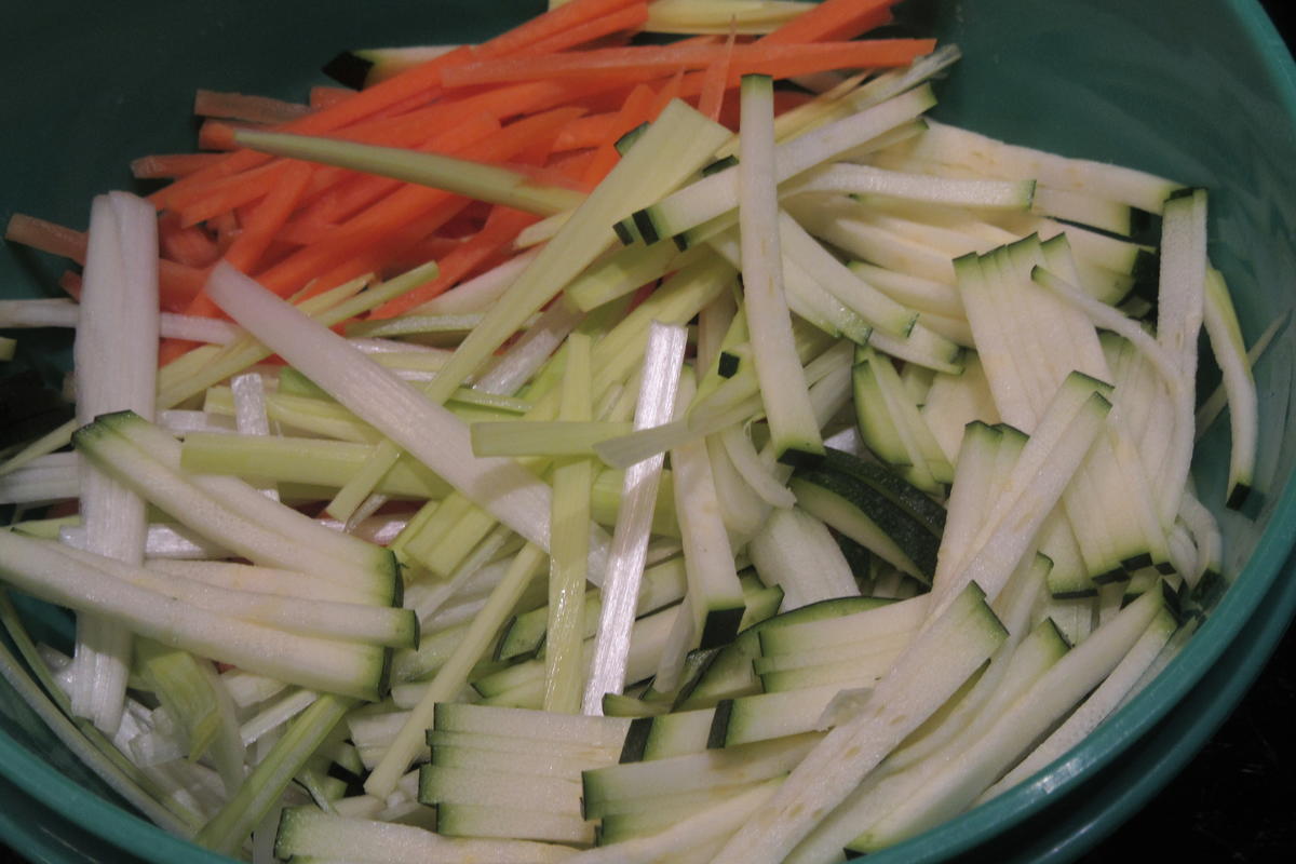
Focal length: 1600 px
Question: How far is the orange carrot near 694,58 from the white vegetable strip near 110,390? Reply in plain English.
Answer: The orange carrot near 694,58 and the white vegetable strip near 110,390 are 9.3 centimetres apart.

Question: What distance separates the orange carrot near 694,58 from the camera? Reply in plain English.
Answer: The distance from the camera to the orange carrot near 694,58 is 22.7 centimetres.

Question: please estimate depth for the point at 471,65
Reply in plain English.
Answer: The point at 471,65 has a depth from the camera of 23.0 centimetres.

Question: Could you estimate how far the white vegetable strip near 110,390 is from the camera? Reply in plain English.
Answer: The white vegetable strip near 110,390 appears at a camera distance of 21.1 centimetres.

